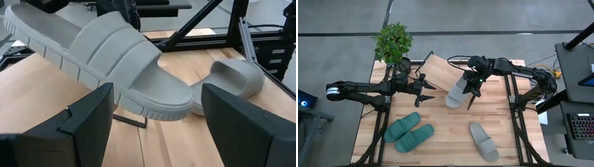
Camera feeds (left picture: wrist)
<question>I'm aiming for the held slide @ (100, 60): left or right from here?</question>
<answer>Left.</answer>
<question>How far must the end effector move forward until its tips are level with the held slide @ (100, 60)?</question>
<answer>97 mm.</answer>
